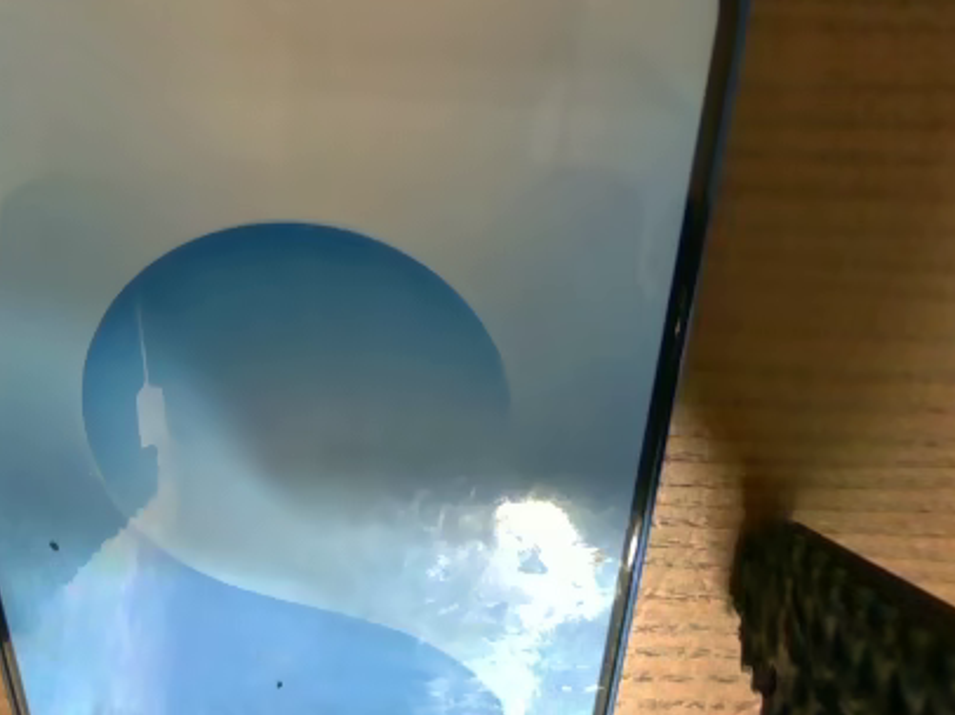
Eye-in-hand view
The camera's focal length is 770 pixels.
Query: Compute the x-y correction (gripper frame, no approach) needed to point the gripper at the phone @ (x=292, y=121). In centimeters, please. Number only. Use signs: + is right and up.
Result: [-0.6, 5.6]
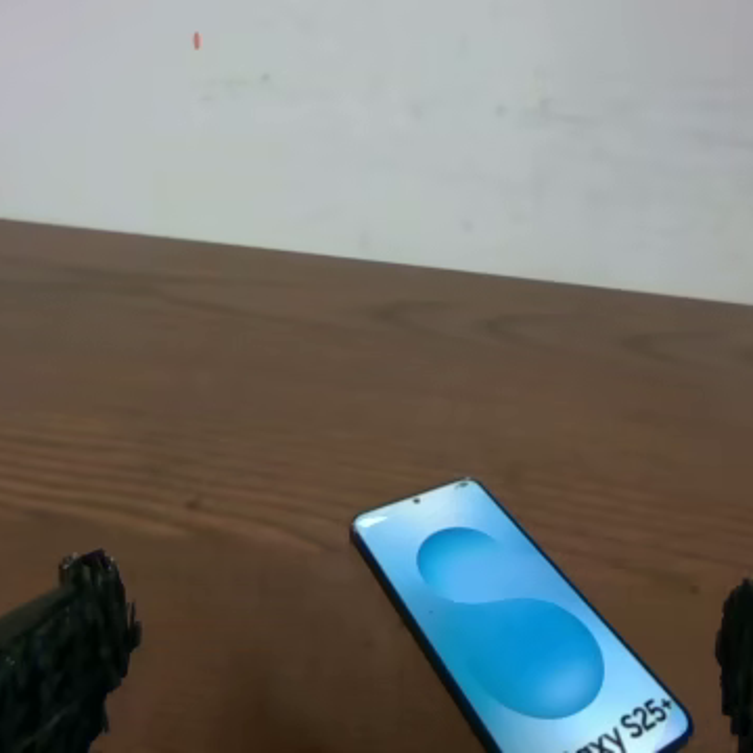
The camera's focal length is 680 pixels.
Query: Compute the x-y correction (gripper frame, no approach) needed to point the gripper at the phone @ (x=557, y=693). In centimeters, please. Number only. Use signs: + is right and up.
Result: [5.2, -15.3]
